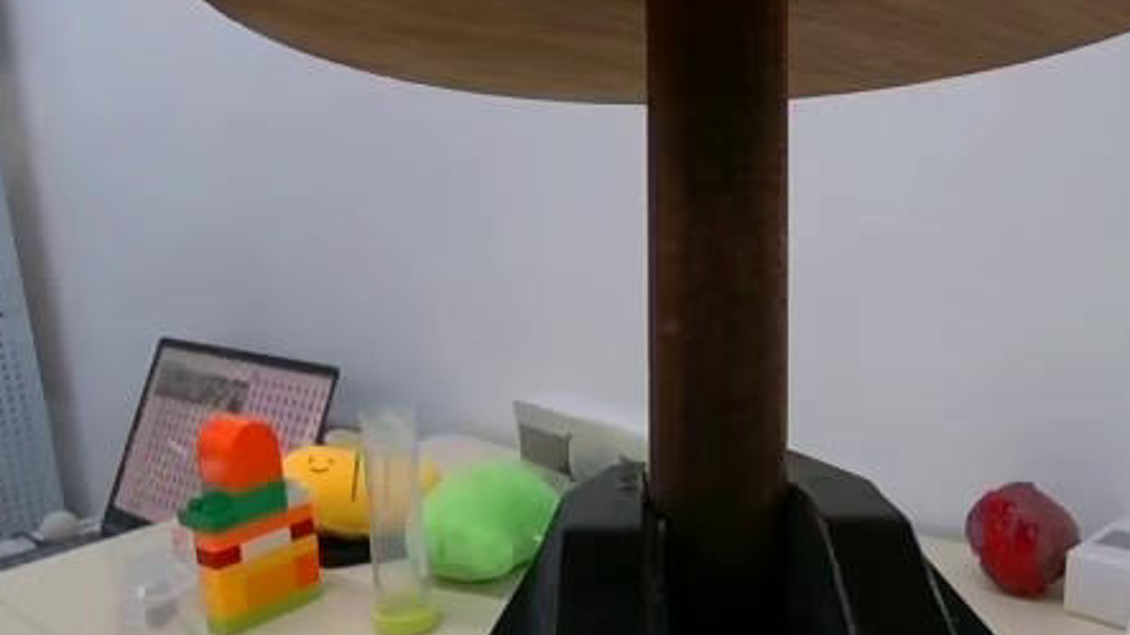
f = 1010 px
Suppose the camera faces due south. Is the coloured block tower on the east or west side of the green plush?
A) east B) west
A
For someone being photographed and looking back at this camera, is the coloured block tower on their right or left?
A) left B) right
B
